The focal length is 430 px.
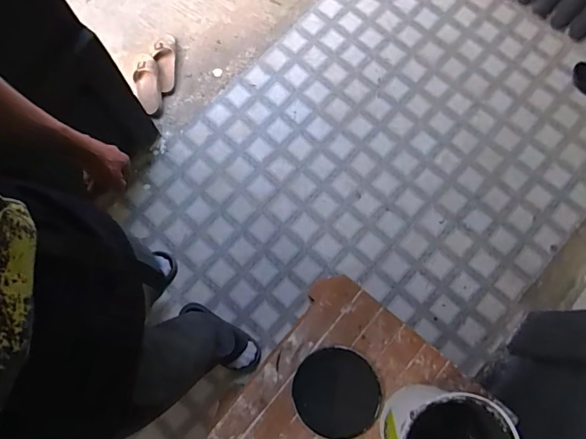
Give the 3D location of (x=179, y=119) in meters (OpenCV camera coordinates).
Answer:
(-0.403, -0.353, 1.490)

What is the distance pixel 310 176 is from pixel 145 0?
0.963 m

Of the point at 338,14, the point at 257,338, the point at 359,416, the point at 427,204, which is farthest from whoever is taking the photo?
the point at 338,14

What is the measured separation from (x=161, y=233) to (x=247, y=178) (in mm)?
344

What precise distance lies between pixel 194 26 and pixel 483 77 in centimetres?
108.6

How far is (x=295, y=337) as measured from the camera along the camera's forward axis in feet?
3.009

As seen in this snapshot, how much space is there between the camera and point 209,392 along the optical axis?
4.245 ft

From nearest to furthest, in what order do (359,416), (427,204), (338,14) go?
(359,416), (427,204), (338,14)

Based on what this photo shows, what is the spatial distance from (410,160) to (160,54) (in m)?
0.967

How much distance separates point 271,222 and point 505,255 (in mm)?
759

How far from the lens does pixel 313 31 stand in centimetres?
162.1

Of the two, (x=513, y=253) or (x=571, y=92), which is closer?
(x=513, y=253)

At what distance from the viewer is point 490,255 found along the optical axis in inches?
56.28

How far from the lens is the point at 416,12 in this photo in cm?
166.8

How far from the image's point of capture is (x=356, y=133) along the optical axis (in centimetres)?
151.8

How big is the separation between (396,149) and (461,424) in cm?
94.6

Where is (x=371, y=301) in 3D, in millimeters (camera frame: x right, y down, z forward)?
(167, 178, 944)

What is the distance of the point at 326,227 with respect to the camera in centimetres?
143.5

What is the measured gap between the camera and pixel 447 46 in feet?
5.336

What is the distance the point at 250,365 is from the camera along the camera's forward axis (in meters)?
1.281

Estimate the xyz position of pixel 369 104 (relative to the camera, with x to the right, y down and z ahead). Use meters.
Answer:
(0.273, -0.415, 1.565)

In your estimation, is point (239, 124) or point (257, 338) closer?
point (257, 338)

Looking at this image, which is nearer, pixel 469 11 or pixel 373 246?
pixel 373 246
